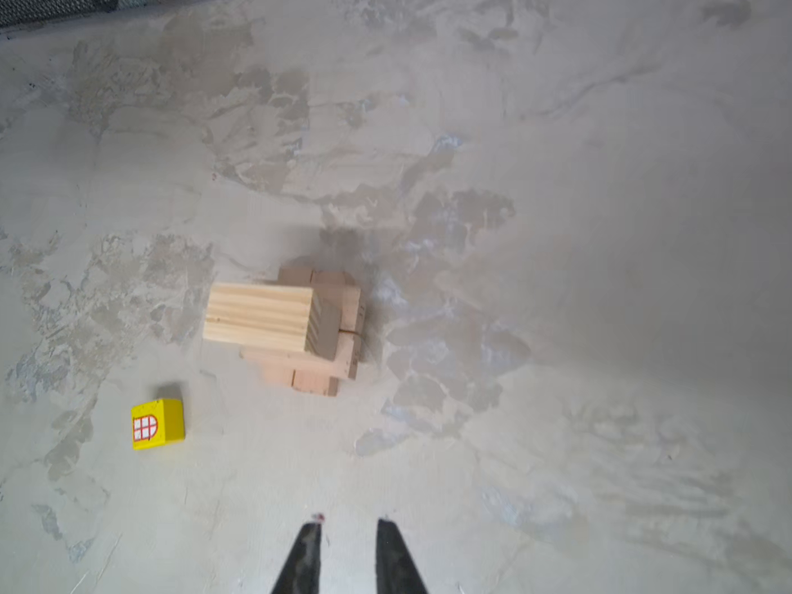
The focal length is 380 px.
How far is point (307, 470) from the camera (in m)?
0.24
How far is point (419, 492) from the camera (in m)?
0.22
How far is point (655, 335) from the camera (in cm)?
19.8
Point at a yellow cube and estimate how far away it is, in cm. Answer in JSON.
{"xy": [158, 416], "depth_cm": 26.5}
